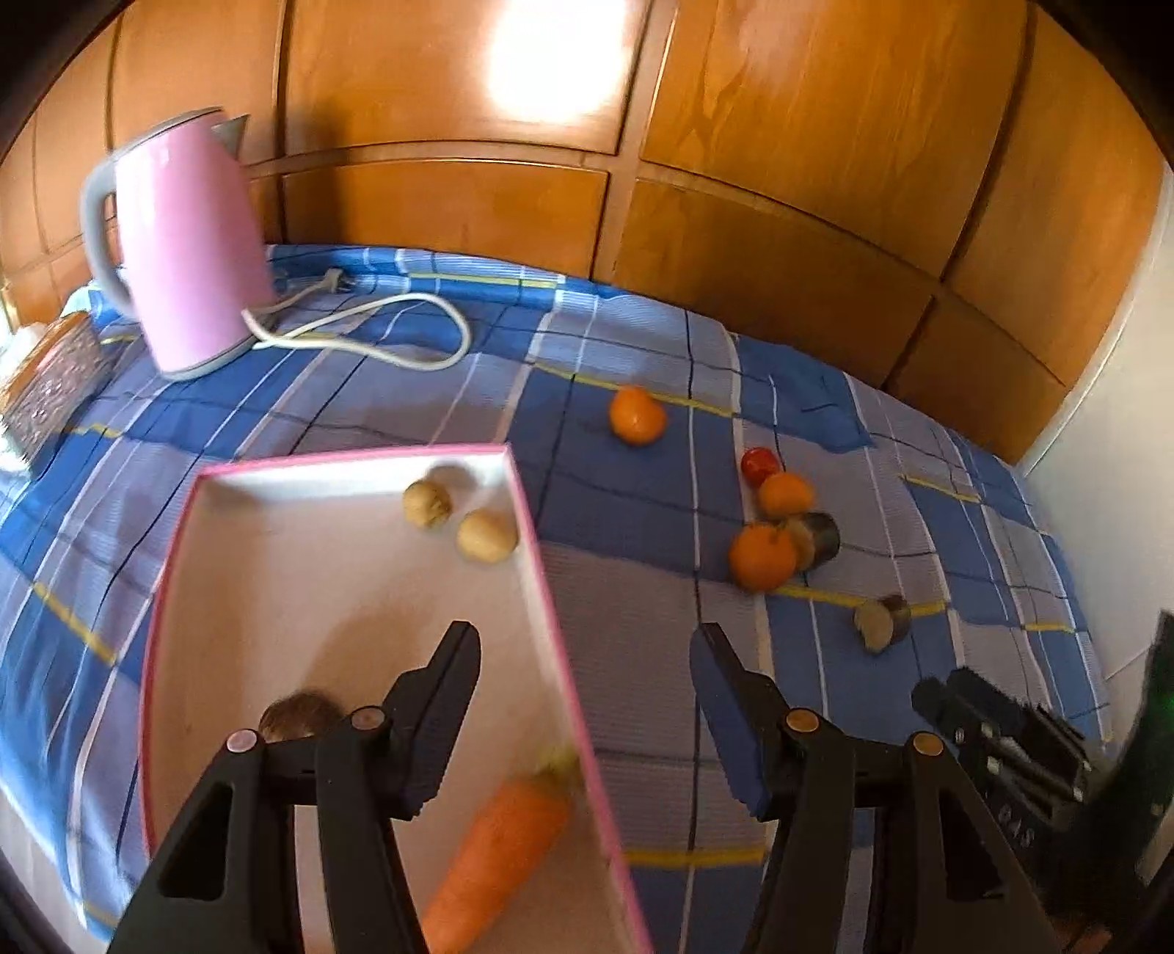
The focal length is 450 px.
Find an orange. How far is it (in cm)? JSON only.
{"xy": [637, 415], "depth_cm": 28.9}
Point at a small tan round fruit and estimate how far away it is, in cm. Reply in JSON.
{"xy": [486, 534], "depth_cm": 21.1}
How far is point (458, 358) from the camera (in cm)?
32.6
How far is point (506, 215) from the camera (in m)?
0.37
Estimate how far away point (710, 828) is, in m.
0.15
